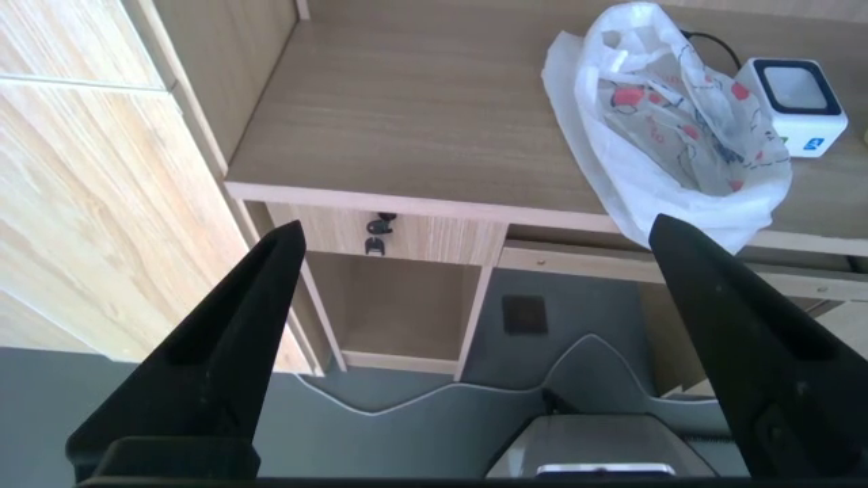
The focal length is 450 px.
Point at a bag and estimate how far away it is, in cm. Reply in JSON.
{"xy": [678, 115], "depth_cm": 57.2}
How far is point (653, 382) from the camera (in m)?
1.101
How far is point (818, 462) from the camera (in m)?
0.073
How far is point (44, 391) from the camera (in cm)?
102.6
